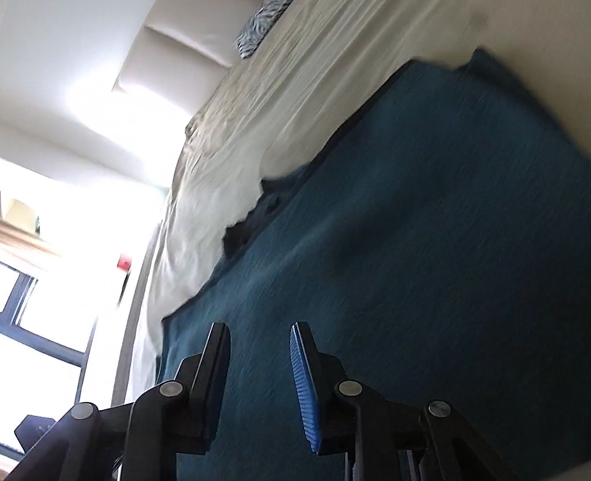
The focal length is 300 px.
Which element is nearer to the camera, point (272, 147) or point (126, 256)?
point (272, 147)

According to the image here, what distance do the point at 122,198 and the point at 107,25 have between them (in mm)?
1255

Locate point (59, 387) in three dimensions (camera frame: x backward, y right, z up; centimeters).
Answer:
(-158.6, -179.3, -112.6)

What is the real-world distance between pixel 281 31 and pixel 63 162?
6.126 feet

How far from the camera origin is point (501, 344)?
89 mm

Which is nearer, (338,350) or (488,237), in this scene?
(488,237)

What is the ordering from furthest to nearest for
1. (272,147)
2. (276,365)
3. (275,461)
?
(272,147)
(276,365)
(275,461)

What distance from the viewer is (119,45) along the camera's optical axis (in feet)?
4.359

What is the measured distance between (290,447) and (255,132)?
1.553ft

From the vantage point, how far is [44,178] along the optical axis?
1.539 meters

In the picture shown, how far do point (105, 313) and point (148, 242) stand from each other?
3.101 ft

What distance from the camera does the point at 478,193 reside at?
0.122 meters

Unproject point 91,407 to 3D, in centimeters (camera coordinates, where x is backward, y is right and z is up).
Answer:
(-5.7, -5.3, -4.4)

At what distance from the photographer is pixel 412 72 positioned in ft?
0.648

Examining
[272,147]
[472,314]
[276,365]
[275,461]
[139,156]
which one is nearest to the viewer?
[472,314]

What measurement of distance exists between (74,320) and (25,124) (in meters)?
1.683

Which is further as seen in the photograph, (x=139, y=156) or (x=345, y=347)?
(x=139, y=156)

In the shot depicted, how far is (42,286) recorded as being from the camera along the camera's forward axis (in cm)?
189.5

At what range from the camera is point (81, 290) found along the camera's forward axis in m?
2.114

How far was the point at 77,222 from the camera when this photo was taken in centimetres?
191.5

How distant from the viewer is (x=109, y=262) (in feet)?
7.364

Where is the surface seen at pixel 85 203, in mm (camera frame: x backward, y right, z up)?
(-1799, -1514, 289)

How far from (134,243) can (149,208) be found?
1.101ft
